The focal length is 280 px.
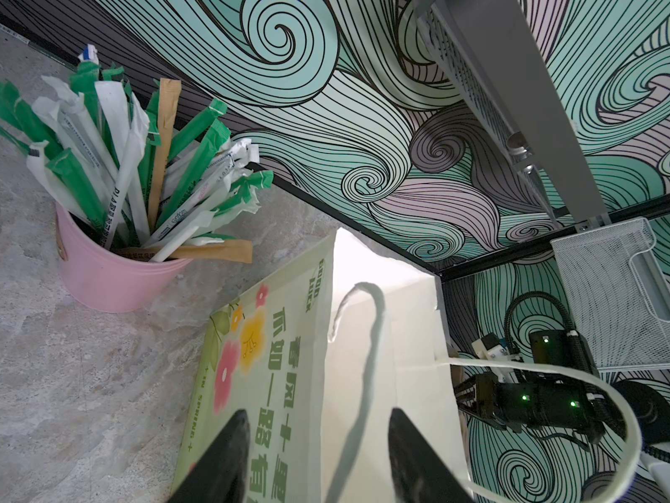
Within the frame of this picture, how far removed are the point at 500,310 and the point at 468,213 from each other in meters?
0.288

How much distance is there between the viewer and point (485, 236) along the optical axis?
2.550ft

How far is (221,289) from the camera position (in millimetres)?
393

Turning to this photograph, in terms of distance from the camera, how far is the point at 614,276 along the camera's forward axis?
601mm

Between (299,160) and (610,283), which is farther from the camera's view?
(610,283)

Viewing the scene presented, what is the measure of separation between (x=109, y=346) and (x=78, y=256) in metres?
0.133

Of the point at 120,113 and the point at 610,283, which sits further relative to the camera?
the point at 610,283

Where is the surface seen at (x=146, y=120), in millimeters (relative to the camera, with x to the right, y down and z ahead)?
(-106, -69, 153)

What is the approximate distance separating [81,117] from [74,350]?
0.227 meters

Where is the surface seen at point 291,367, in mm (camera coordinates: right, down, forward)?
(-29, 69, 177)

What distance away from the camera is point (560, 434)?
2.102 ft

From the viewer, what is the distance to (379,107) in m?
0.465

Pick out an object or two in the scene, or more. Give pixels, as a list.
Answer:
- cord handle (367, 369)

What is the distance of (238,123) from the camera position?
1.532 feet

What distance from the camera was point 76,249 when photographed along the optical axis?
19.5 cm

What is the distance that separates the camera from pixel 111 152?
19.1 centimetres

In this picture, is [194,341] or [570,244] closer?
[194,341]

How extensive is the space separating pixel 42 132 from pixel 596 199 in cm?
57.7
